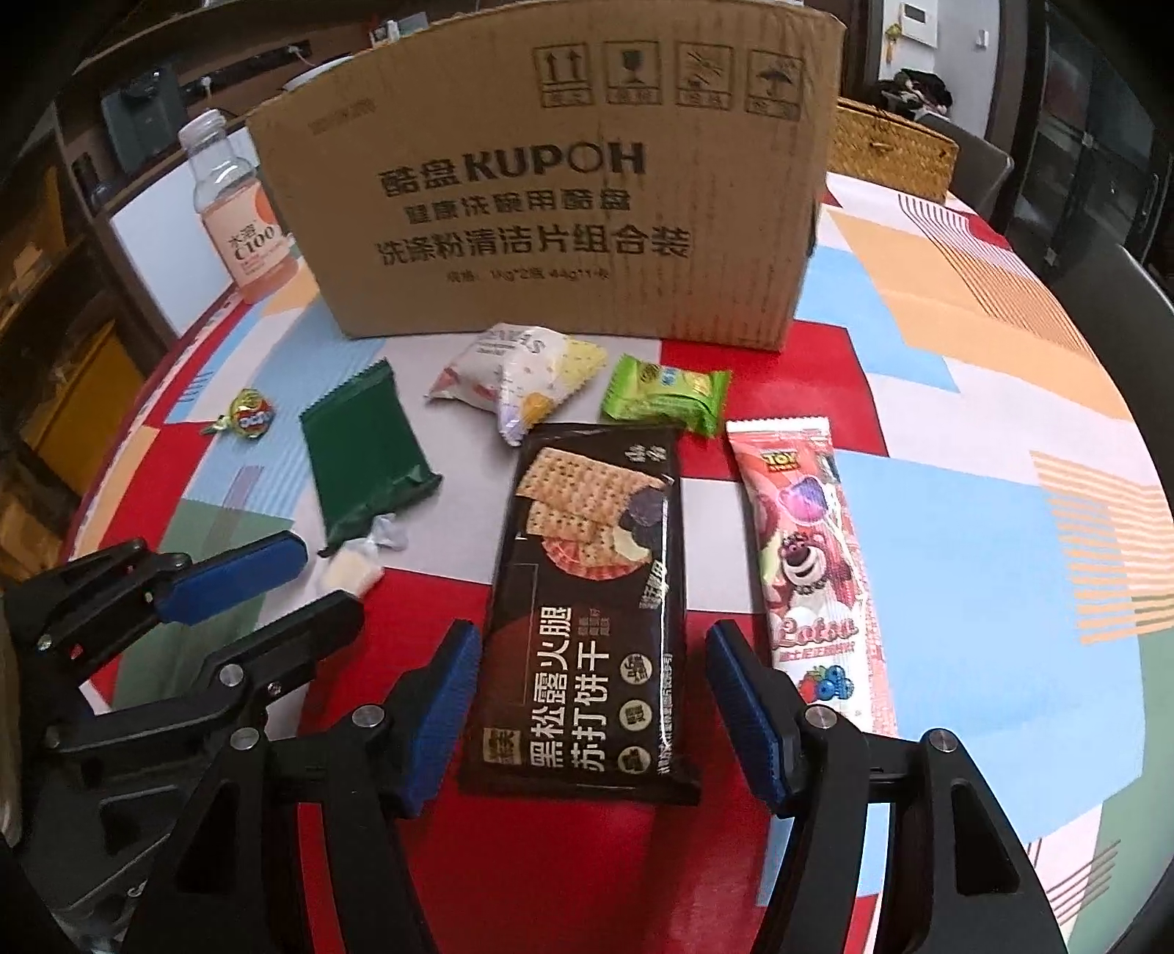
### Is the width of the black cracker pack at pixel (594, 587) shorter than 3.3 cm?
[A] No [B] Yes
[A]

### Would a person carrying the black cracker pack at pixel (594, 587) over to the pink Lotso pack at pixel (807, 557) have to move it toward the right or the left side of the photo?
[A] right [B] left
[A]

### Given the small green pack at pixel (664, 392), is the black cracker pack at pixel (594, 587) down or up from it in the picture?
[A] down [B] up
[A]

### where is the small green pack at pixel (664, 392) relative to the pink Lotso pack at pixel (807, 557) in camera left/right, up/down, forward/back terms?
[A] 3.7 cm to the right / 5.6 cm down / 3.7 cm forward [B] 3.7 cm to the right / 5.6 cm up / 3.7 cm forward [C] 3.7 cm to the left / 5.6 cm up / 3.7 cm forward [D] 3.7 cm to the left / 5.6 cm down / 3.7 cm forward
[C]

